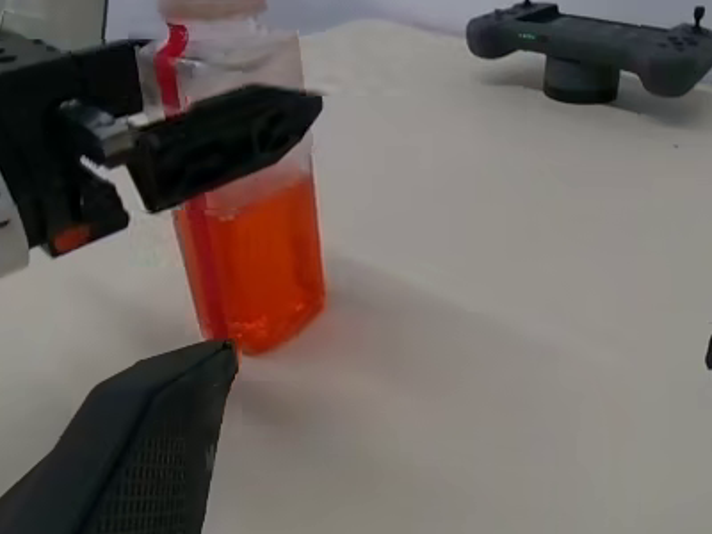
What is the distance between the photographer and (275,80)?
0.275 metres

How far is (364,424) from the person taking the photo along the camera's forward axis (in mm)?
280

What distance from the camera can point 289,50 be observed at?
28.3 cm

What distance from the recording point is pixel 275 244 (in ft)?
1.010

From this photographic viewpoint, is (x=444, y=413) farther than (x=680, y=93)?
No

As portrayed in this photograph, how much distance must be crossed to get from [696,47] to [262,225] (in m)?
0.405

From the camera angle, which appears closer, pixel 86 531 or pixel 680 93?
pixel 86 531

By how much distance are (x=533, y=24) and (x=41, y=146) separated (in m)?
0.495

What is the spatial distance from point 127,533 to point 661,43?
0.569 metres

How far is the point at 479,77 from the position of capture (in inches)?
26.73

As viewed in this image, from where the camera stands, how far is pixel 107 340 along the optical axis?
0.342 metres

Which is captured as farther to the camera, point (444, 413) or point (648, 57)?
point (648, 57)

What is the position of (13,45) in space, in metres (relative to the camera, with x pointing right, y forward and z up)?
(-0.107, 0.228, 0.069)

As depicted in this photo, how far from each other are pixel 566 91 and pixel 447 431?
1.362 feet

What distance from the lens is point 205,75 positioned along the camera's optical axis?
25.5cm

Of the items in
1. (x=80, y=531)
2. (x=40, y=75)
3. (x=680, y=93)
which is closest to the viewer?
(x=80, y=531)

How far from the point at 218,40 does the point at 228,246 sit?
0.080m

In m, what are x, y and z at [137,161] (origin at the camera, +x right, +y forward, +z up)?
(-0.064, 0.214, 0.031)

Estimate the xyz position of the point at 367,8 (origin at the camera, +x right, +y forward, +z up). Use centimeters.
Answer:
(1.6, 89.2, 32.4)

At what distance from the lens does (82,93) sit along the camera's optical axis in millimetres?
232

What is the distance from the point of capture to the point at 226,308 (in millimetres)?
310

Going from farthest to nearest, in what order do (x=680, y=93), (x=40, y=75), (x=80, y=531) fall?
1. (x=680, y=93)
2. (x=40, y=75)
3. (x=80, y=531)

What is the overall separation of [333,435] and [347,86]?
47.1cm
